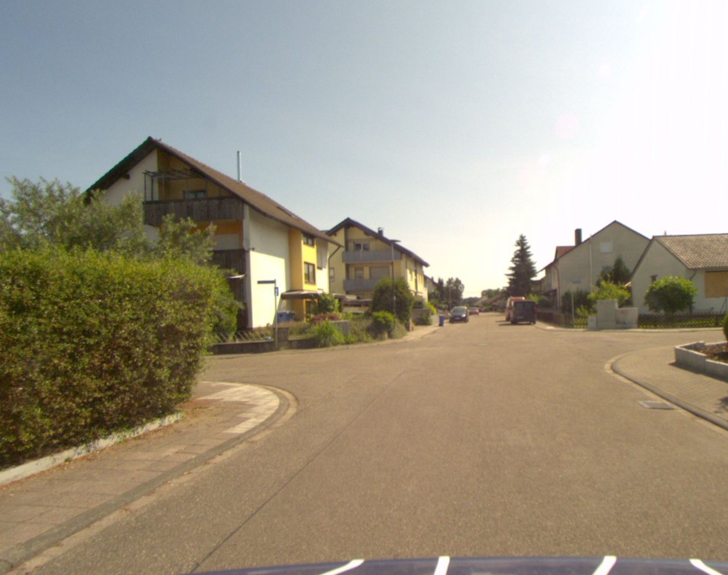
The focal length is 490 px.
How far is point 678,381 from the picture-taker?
8897 mm

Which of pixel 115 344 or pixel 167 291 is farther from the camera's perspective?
pixel 167 291

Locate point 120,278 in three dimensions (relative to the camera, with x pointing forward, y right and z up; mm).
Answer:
(6556, -2842, 82)

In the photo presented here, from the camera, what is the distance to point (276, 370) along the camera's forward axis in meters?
15.4

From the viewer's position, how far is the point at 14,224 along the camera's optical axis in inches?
342

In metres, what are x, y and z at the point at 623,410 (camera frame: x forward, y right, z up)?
(7.09, 4.14, -1.95)

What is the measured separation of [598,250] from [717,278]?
22877mm

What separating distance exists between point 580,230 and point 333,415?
180ft

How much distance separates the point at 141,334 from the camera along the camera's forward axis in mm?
6682

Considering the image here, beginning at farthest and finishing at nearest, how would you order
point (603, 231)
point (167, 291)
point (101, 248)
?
point (603, 231) > point (101, 248) > point (167, 291)

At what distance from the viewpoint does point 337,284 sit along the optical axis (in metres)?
50.9

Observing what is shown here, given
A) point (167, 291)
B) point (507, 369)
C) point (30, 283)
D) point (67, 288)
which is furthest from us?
point (507, 369)

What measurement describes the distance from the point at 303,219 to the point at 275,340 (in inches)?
742

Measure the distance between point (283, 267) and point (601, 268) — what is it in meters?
35.3

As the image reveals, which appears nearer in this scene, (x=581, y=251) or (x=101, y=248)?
(x=101, y=248)

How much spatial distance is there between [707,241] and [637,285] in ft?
22.0

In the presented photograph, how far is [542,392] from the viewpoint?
8.97 metres

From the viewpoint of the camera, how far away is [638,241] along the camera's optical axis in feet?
158

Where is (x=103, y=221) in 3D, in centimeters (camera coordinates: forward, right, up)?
(840, -385, 98)

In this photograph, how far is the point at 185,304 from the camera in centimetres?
752

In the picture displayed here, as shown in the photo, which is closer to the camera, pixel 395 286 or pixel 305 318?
pixel 395 286

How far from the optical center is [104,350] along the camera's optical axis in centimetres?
610

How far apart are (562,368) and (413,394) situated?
4682 millimetres
